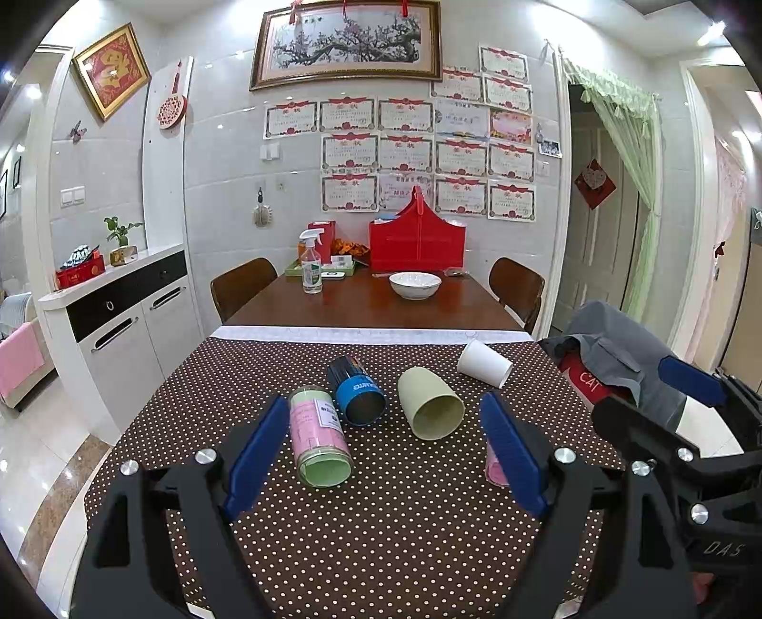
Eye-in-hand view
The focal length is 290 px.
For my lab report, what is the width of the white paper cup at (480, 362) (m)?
0.059

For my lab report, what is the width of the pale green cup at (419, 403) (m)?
0.071

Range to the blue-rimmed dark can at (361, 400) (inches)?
16.3

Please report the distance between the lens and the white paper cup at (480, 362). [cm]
49.5

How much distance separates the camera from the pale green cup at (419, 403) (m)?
0.369

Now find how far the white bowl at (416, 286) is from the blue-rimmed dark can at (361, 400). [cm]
52.4

